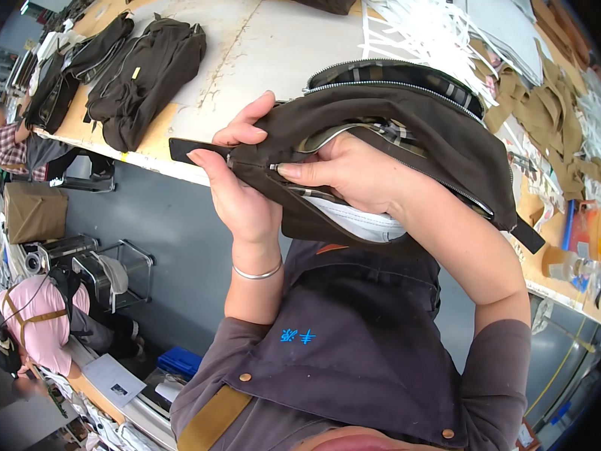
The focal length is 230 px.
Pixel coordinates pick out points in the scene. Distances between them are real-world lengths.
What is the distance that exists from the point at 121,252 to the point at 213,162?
163.8cm

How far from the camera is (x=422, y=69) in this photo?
169mm

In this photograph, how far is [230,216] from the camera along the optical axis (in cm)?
18.5

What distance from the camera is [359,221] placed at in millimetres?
240

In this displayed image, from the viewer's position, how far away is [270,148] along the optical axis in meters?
0.18

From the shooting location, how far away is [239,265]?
0.794 ft

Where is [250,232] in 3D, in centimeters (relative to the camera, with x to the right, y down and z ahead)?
(-4.3, 0.6, 19.5)

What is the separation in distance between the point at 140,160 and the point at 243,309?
355mm

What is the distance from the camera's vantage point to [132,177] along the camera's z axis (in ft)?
4.00

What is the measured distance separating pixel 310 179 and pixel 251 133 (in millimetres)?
63

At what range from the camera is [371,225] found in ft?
0.80

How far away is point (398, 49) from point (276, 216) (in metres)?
0.37

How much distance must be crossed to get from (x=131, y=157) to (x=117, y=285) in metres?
0.95

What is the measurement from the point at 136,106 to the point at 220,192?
1.089ft

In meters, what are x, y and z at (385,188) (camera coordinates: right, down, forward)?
(0.068, -0.029, 0.177)

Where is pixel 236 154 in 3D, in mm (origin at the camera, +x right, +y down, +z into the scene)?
(-49, -55, 169)

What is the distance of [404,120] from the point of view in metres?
0.17

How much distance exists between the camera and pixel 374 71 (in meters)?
0.20
